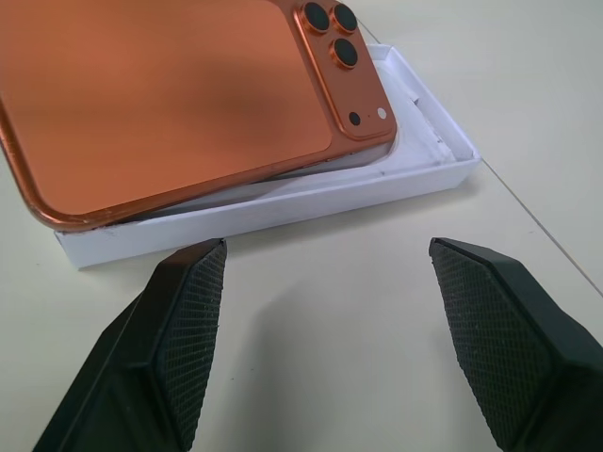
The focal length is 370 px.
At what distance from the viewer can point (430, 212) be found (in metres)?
0.185

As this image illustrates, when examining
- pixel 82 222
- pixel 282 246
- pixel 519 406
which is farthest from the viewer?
pixel 282 246

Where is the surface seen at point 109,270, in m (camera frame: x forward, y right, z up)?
(0.124, -0.062, -0.015)

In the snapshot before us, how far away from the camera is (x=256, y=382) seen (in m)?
0.115

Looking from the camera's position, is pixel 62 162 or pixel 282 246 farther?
pixel 282 246

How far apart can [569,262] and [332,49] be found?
0.163 metres

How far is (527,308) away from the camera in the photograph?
2.51 inches

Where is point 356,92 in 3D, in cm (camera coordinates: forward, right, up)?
(18.3, 3.0, 6.6)

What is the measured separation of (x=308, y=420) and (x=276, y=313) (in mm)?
36

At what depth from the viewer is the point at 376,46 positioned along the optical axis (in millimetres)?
230

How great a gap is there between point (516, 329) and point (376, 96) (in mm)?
154

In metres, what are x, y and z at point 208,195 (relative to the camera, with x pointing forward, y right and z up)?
(0.126, -0.030, 0.010)

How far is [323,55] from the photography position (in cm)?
17.8

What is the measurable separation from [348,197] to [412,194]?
4.4cm

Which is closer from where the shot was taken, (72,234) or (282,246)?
(72,234)

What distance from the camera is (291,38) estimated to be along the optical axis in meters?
0.172

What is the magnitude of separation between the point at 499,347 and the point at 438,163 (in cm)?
14.8

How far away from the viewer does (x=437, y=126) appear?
213mm

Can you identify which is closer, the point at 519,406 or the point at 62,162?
the point at 519,406

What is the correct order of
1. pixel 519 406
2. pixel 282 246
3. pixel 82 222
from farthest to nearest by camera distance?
pixel 282 246, pixel 82 222, pixel 519 406

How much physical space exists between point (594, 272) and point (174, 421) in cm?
21.9

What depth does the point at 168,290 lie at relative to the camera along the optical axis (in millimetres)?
68

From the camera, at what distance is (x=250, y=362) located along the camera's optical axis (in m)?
0.118
